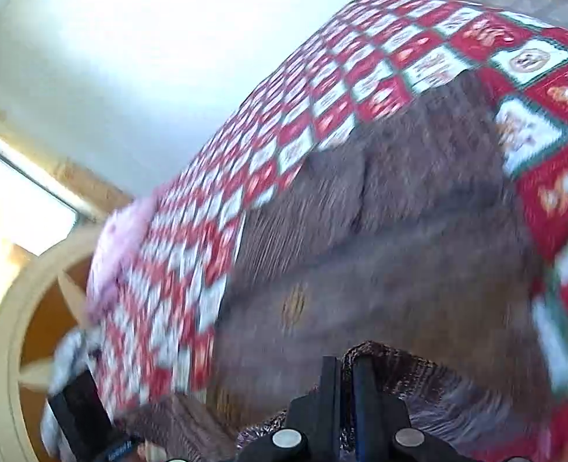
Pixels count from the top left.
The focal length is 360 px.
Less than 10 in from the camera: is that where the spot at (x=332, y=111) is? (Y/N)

N

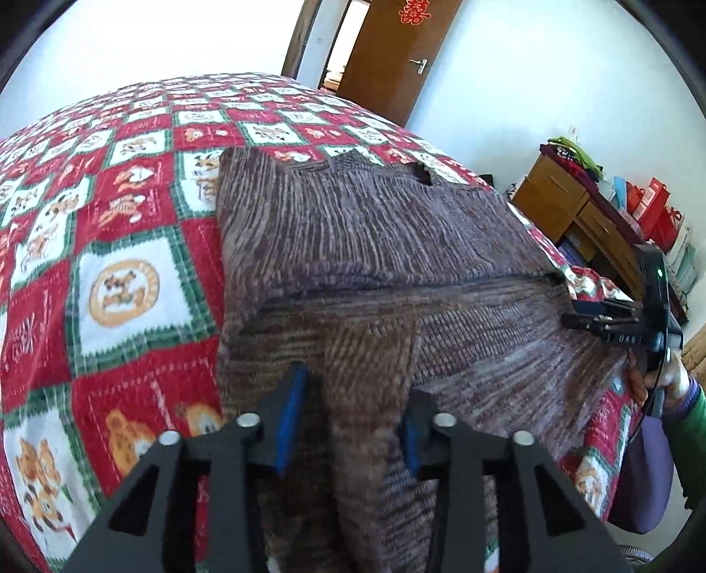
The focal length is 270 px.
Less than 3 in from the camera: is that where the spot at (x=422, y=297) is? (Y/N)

N

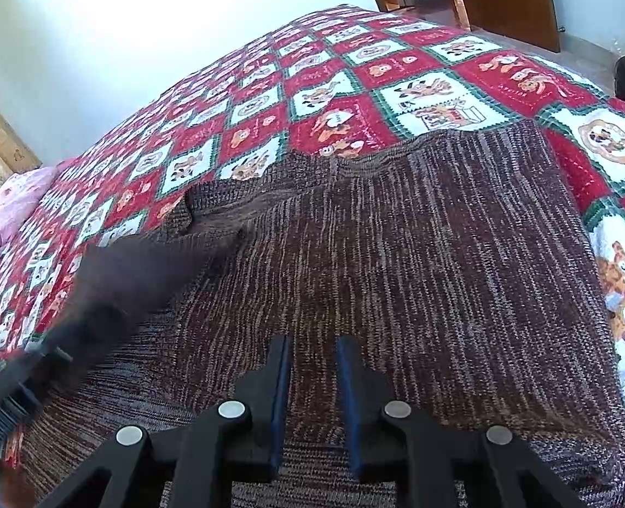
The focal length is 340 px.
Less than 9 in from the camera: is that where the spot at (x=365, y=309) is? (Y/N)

Y

